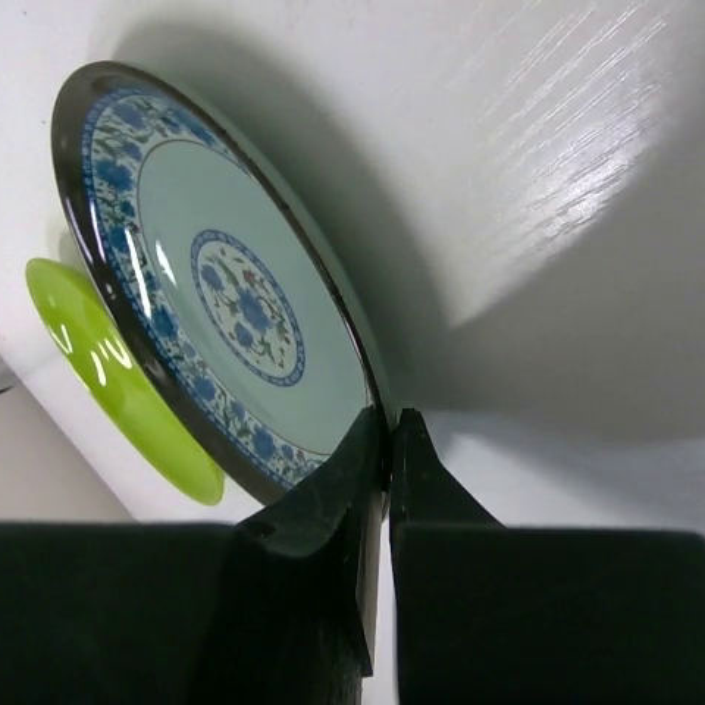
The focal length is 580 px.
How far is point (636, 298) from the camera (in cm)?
9.4
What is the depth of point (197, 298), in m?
0.197
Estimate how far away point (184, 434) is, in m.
0.298
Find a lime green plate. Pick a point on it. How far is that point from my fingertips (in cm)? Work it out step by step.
Where the fingertips would meet: at (392, 422), depth ≈ 14.9 cm
Lime green plate: at (77, 322), depth ≈ 29.4 cm
Forward = object depth − fingertip depth = 29.4 − 14.9 = 14.5 cm
Right of the fingertips ≈ -16.8 cm
Down from the fingertips ≈ -3.2 cm
Straight-line distance = √(forward² + right² + down²) = √(14.5² + (-16.8)² + (-3.2)²) = 22.4 cm
